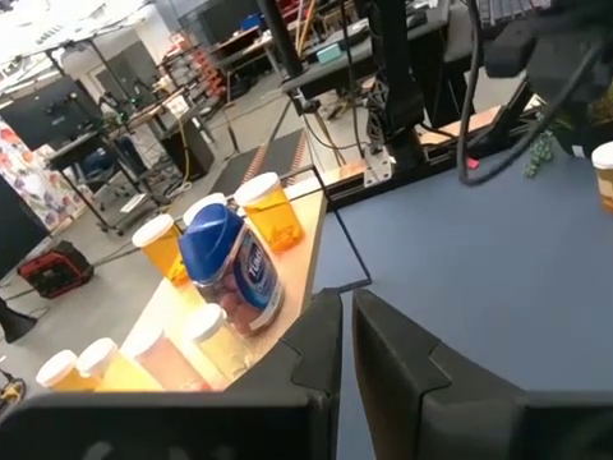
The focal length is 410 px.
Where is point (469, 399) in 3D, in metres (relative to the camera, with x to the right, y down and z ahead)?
(0.022, 0.022, 0.054)

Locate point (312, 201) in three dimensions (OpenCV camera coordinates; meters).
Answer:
(0.006, -0.031, 0.458)

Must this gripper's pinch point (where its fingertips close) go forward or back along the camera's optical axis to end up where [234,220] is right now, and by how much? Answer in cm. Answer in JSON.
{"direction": "forward", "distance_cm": 19.2}

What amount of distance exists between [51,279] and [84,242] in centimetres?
104.3

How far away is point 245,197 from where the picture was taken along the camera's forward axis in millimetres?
381

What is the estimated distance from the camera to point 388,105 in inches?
24.00

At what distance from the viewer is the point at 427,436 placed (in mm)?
55

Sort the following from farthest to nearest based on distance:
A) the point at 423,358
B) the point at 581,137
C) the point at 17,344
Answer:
the point at 17,344, the point at 581,137, the point at 423,358

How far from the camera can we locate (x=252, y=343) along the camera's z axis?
1.017ft

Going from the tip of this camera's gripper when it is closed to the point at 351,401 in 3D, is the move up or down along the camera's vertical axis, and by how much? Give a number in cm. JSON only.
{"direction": "down", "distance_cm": 15.0}

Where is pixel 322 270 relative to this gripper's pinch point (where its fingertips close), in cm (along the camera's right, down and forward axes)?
(1.3, 3.9, 50.2)

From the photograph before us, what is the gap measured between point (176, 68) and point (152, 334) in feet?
15.27

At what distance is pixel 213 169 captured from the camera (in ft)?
13.12

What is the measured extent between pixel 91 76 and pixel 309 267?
4.55 metres

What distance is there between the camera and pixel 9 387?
2553 millimetres

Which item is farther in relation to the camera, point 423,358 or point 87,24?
point 87,24

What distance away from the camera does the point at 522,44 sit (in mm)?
352

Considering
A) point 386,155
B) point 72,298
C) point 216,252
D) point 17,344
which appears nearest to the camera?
point 216,252

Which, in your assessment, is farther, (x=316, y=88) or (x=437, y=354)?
(x=316, y=88)

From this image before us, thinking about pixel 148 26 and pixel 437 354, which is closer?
pixel 437 354

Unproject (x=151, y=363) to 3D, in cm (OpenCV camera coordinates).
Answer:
(-9.7, 8.3, 25.6)

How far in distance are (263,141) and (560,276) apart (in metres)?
3.69

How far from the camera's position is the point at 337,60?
108.7 cm

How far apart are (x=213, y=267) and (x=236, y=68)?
4.77m

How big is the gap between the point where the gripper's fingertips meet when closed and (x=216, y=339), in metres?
0.16

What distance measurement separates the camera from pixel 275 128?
4.10 meters

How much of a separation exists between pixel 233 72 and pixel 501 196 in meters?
4.53
